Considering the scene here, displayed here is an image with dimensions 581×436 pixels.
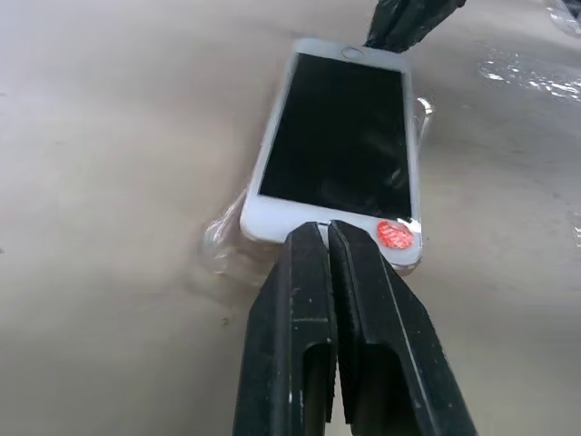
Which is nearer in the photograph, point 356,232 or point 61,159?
point 356,232

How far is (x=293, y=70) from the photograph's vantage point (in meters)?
0.153

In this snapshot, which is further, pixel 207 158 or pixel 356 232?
pixel 207 158

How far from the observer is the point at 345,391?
6.5cm

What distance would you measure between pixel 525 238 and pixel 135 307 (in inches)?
5.28

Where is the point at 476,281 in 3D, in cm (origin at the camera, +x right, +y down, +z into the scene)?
(6.0, 2.0, 11.6)

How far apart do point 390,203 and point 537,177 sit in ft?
0.276

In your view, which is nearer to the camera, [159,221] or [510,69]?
[159,221]

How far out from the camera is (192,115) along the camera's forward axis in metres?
0.144

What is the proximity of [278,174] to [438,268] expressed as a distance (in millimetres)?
61

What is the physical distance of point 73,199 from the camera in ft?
0.370

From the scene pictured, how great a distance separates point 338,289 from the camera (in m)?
0.072

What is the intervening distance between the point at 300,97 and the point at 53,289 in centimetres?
10.8

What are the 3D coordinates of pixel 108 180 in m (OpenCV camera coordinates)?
(-0.061, -0.013, 0.119)

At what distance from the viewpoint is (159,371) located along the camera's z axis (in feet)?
0.285

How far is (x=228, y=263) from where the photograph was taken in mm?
107

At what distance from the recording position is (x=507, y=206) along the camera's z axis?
0.461 feet

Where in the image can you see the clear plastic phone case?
[221, 251]
